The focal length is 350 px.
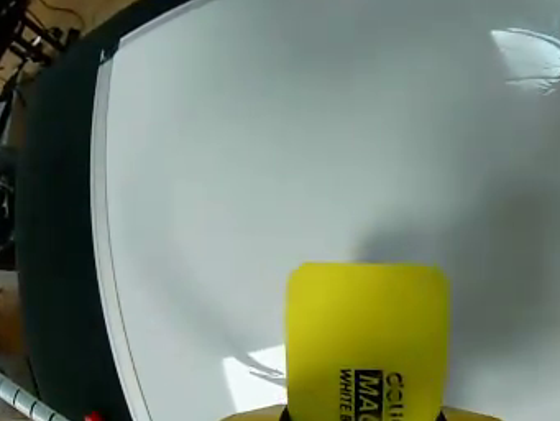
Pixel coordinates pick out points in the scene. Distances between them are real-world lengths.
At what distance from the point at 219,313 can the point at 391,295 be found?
4.78 inches

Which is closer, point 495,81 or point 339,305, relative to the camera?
point 339,305

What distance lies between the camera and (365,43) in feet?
0.654

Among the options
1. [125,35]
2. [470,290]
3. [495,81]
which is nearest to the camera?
[470,290]

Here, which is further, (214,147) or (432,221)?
(214,147)

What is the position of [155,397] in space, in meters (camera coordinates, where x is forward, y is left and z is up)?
(0.188, 0.086, -0.112)

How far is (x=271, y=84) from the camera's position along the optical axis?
8.25 inches

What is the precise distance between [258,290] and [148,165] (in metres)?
0.115

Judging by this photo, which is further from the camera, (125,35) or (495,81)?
(125,35)

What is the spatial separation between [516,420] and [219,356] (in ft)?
0.558

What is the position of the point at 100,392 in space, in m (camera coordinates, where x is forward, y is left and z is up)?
(0.206, 0.141, -0.122)

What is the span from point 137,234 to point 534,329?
0.242 m

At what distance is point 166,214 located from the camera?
0.210 meters

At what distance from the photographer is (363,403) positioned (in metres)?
0.083

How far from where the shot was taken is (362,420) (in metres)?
0.082

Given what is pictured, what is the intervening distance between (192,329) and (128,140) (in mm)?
141

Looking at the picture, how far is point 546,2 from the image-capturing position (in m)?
0.173

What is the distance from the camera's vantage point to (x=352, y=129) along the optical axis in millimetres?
188

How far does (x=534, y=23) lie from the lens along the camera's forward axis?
0.172 m

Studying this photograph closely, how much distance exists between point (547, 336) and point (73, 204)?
0.335 m

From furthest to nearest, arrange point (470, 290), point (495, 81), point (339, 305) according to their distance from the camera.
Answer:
point (495, 81) → point (470, 290) → point (339, 305)

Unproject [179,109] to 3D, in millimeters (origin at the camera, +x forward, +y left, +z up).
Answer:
(226, 71, 70)

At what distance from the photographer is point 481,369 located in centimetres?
14.0
